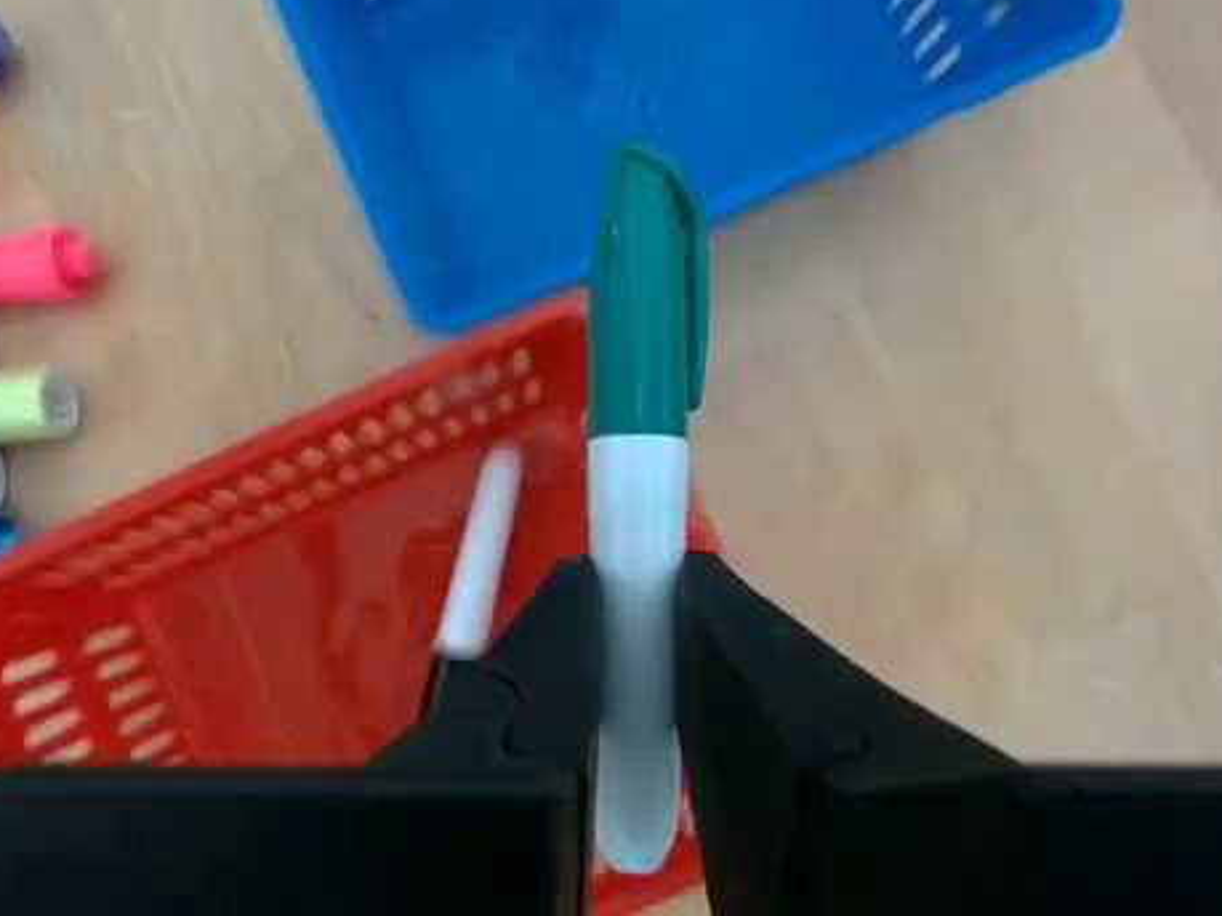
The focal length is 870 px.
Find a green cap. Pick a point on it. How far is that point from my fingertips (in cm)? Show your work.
Where the fingertips would meet: pixel (621, 588), depth ~ 10.9 cm
Green cap: pixel (650, 259), depth ~ 9.9 cm
Ahead = object depth - fingertip depth = 9.9 - 10.9 = -1.0 cm
Right of the fingertips ~ 0.2 cm
Down from the fingertips ~ -3.9 cm
Total distance = sqrt(ahead**2 + right**2 + down**2) = sqrt((-1.0)**2 + 0.2**2 + (-3.9)**2) = 4.0 cm
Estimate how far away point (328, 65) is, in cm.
17.7
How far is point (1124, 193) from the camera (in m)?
0.22
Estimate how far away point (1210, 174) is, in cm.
22.1
